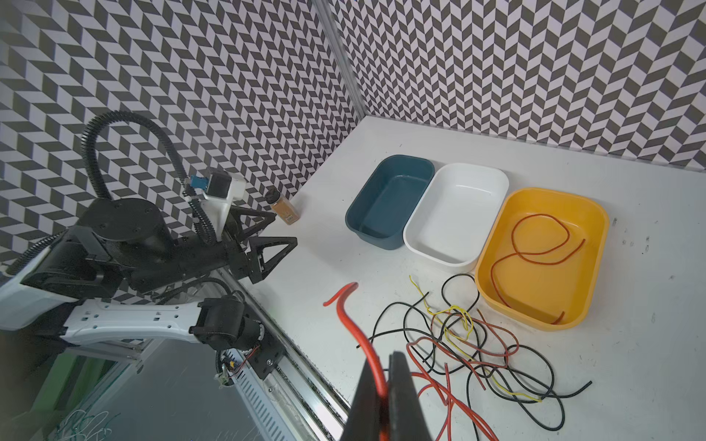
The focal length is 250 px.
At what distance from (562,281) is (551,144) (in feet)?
1.154

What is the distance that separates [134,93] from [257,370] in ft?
2.027

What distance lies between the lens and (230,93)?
2.161 ft

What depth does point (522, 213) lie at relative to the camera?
1.745ft

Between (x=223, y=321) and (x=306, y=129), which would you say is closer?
(x=223, y=321)

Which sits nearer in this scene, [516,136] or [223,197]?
[223,197]

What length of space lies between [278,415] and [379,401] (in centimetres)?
53.3

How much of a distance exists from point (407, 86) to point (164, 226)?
0.723 metres

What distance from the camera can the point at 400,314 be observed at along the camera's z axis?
1.679 feet

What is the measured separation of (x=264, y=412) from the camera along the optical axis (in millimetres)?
482

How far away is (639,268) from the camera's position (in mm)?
410

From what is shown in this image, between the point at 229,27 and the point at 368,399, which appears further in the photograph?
the point at 229,27

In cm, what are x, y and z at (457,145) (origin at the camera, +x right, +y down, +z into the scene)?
(25.6, -22.8, 72.7)

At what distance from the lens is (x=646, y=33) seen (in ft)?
1.305

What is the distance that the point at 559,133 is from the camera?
0.582m

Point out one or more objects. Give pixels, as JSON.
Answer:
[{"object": "coiled cable", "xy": [520, 254]}, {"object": "held strand", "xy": [362, 343]}]

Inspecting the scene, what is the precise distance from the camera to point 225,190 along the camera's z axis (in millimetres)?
315

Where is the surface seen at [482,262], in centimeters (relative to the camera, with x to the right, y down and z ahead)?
(20.7, 6.2, 45.8)
